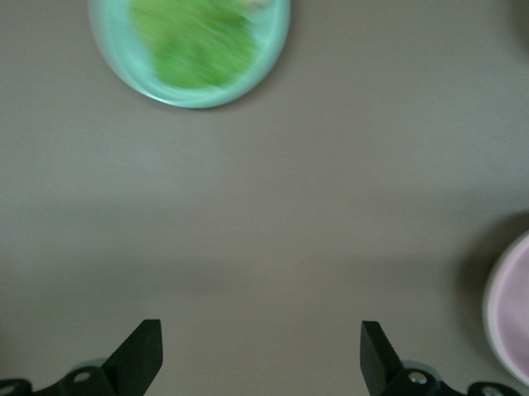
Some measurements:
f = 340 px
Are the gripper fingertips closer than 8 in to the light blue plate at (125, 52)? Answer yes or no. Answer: no
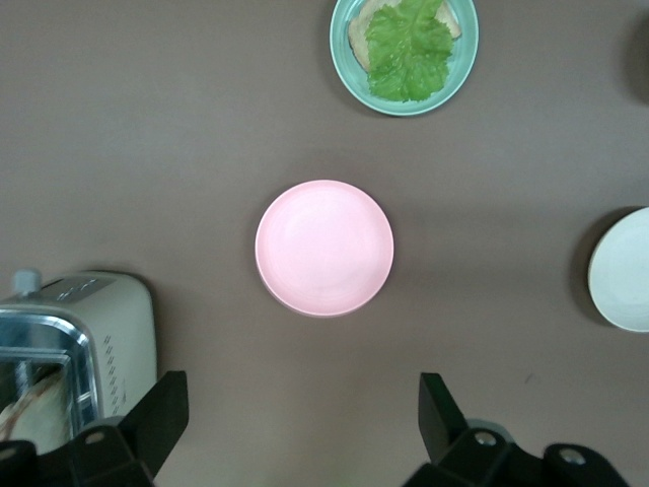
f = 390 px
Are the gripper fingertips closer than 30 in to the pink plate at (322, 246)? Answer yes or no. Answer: yes
